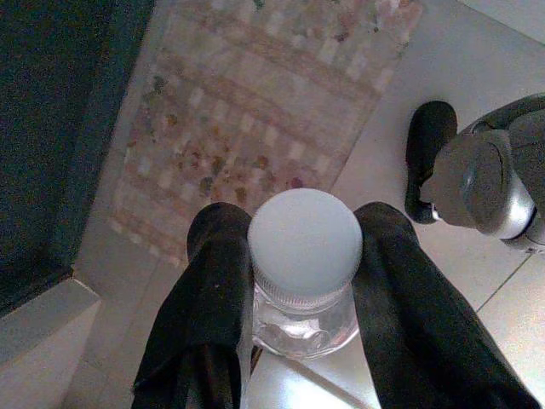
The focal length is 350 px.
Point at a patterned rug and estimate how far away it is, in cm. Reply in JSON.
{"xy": [264, 91], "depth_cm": 61.2}
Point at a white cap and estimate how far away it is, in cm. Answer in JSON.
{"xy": [303, 233], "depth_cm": 8.2}
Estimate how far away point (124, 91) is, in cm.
67.0
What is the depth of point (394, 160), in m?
0.59
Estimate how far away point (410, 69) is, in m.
0.55
